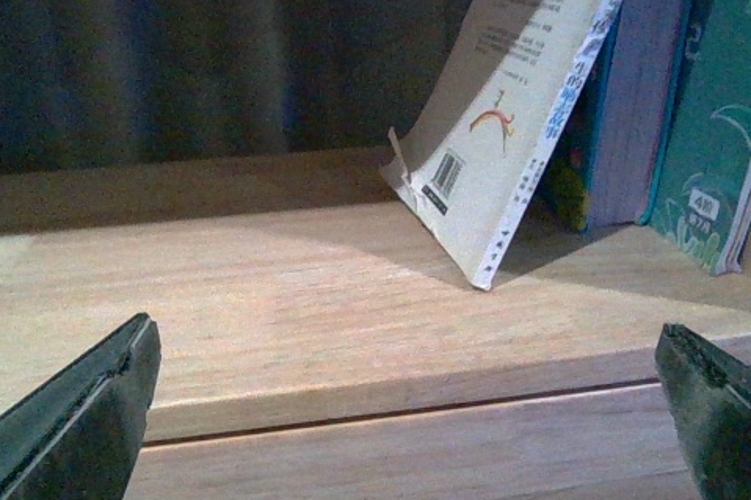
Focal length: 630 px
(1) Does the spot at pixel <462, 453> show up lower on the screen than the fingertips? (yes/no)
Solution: Yes.
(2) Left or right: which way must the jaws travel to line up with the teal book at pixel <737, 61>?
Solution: Going by the photo, right.
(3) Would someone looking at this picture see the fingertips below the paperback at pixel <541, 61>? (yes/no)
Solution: Yes.
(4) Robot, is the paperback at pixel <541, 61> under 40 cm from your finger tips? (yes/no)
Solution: yes
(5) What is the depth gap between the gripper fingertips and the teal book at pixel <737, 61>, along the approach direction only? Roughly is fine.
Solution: 0.19 m or so.
